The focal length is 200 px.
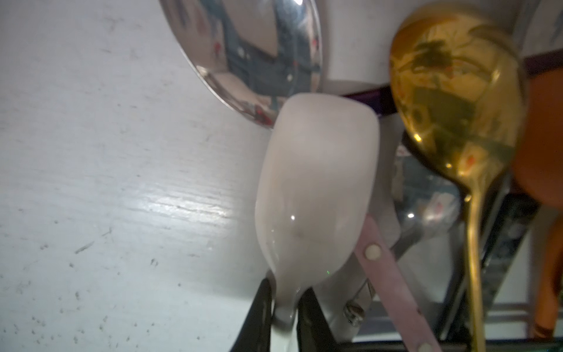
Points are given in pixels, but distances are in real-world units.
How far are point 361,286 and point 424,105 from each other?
0.07m

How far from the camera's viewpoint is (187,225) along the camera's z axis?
3.29 inches

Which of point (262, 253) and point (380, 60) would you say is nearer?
point (380, 60)

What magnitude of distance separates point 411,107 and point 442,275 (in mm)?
76

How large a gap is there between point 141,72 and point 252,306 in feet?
0.29

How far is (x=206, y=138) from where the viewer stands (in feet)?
0.24

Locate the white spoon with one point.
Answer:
(313, 189)

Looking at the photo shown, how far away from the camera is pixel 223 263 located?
0.292ft

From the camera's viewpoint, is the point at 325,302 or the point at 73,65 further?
the point at 325,302

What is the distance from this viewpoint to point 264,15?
0.06 m

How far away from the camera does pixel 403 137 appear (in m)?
0.07

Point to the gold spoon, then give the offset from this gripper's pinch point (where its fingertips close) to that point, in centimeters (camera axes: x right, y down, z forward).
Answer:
(450, 100), offset (5.2, -7.2, -3.4)

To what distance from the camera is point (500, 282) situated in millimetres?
81

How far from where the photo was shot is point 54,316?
0.10m

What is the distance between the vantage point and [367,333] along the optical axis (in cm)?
9.5

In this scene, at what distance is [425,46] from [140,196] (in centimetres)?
11.1

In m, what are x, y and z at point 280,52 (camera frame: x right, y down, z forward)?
(0.000, -0.038, 0.065)

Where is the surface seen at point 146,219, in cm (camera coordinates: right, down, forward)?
(-5.6, 1.7, 8.3)

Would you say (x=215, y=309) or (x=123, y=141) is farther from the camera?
(x=215, y=309)
